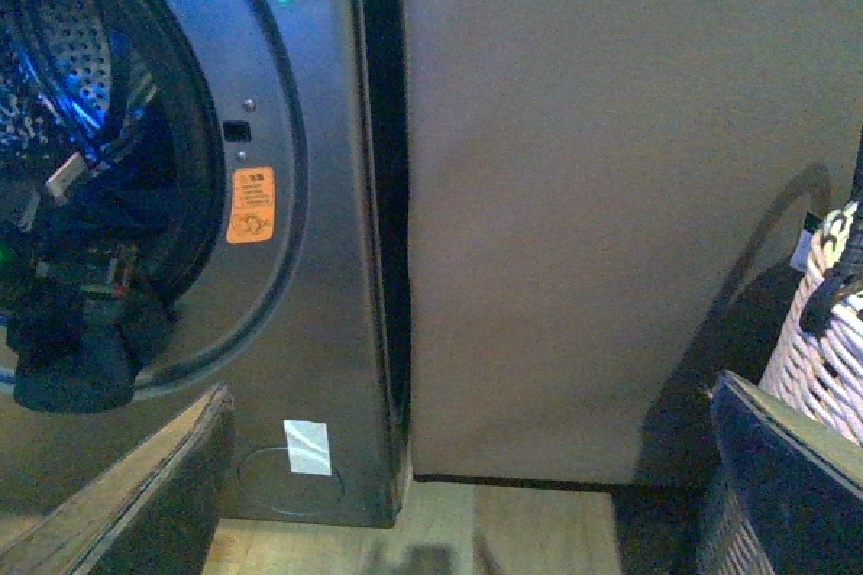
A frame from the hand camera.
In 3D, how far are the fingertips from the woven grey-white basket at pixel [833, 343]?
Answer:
28.7 cm
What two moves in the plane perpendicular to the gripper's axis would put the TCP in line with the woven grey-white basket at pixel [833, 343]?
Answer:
20.9 cm right, 11.5 cm down
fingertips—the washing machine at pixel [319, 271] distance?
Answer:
36.7 cm
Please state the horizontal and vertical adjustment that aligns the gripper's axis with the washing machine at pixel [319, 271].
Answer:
8.3 cm left, 16.6 cm down
